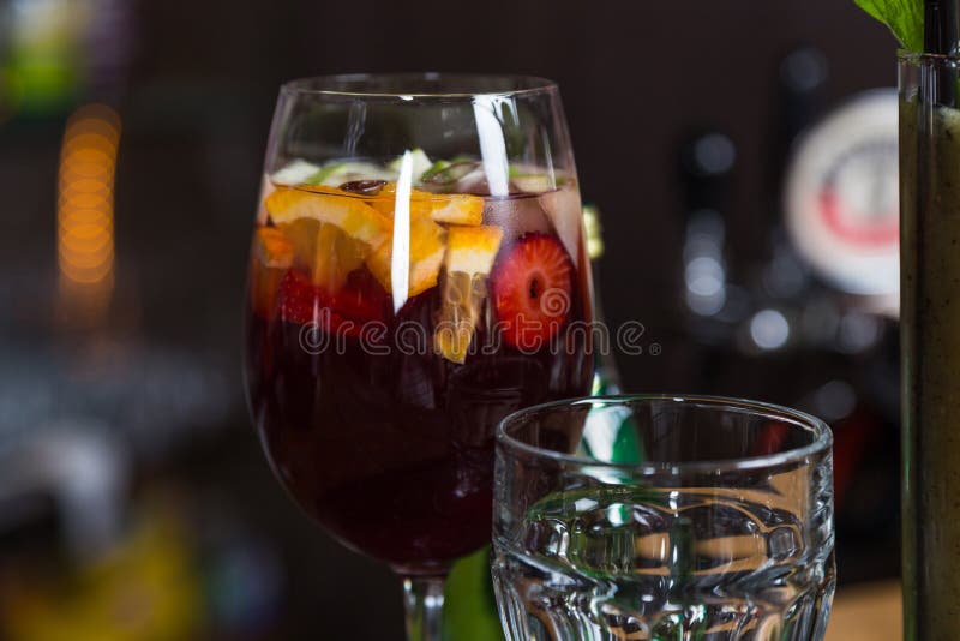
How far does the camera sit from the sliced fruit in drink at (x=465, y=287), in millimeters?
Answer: 546 millimeters
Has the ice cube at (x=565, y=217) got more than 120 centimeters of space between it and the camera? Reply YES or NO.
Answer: NO
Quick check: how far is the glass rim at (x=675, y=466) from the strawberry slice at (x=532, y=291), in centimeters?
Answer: 10 centimeters
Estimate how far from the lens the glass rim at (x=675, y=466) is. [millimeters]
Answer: 468 millimeters
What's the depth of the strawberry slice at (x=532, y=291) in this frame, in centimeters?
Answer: 56 centimeters
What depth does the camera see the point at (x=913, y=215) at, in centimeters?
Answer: 52 centimeters
